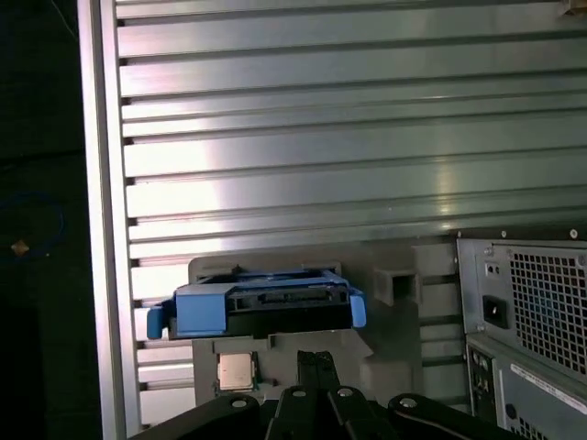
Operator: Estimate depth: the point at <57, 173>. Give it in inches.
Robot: 44.5
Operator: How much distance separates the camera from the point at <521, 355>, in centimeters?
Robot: 27.6
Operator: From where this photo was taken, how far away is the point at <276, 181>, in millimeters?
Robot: 352
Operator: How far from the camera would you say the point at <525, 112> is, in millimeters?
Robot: 362
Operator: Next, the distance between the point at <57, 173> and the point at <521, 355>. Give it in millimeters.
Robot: 1282
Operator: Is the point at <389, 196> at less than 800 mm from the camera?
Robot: yes
